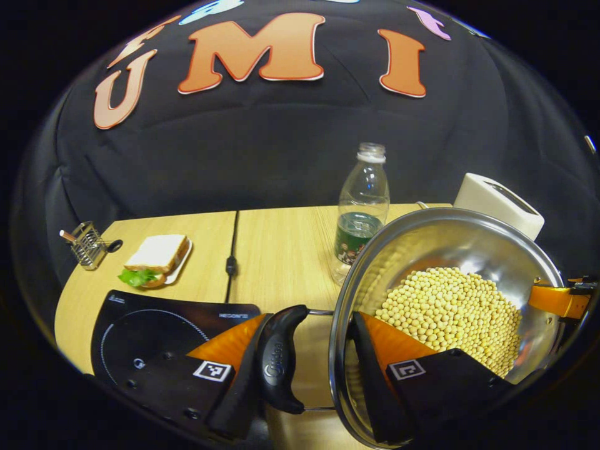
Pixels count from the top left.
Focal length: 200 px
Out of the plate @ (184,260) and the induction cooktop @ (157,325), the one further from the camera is the plate.
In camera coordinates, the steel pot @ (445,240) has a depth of 19.2cm.
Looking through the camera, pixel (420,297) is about 17.2cm away.
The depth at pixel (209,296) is 28.0cm.
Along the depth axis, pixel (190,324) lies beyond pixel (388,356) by 11.4cm.
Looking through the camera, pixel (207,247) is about 37.7cm away.
